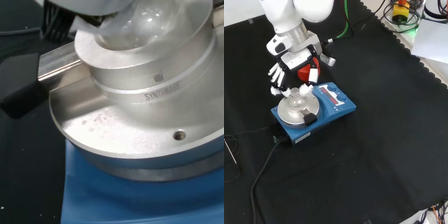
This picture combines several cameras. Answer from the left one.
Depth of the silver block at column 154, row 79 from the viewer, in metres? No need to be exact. 0.15
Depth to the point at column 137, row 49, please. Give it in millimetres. 146
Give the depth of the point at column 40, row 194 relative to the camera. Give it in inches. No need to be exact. 10
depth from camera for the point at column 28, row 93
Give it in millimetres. 166
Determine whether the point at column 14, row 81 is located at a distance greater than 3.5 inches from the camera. yes
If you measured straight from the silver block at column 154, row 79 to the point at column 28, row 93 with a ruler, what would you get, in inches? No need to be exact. 3
